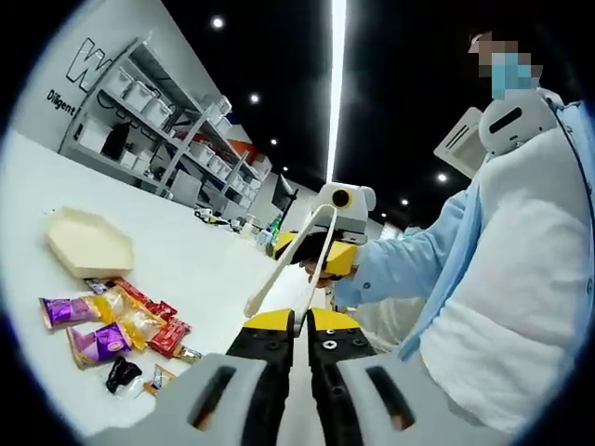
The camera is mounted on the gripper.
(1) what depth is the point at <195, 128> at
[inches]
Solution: 84in
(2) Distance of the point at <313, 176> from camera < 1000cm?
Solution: yes
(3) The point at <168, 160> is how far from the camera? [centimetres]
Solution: 252cm
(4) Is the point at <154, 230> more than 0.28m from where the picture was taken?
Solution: yes
